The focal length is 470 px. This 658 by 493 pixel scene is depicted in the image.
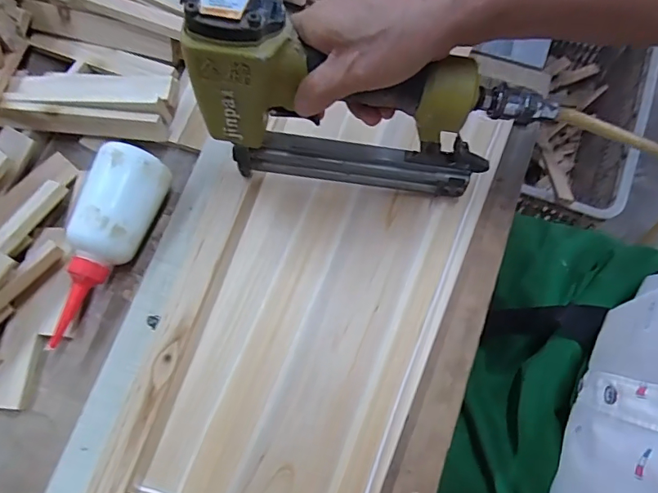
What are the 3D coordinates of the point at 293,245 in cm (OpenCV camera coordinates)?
(-3.2, 0.0, 42.8)

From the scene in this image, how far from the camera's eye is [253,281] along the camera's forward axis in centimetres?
41.2

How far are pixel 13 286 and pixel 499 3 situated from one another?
0.418m

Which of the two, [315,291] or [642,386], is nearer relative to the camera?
[642,386]

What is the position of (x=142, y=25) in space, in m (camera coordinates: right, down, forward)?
(-0.181, -0.214, 0.477)

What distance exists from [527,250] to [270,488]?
13.22 inches

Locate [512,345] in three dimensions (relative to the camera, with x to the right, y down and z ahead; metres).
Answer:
(0.190, 0.103, 0.476)

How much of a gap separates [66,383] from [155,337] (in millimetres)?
84

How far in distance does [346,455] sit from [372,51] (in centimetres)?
29.0

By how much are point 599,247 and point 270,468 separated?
39.0cm

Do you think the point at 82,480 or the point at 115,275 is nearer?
the point at 82,480

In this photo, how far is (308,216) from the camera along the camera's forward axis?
437 mm

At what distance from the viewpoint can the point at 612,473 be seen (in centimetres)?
25.9

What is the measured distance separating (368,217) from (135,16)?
0.302 m

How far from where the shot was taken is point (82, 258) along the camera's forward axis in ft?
1.295

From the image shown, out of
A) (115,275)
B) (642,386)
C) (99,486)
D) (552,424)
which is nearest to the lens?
(642,386)

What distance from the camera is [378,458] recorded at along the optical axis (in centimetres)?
36.1

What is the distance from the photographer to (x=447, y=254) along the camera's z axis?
42.6cm

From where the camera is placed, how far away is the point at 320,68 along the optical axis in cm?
30.7

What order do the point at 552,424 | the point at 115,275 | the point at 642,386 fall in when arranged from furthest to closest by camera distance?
the point at 115,275 > the point at 552,424 > the point at 642,386

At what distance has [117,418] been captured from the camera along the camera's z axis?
367mm

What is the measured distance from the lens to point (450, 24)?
274 mm

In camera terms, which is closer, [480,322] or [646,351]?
[646,351]
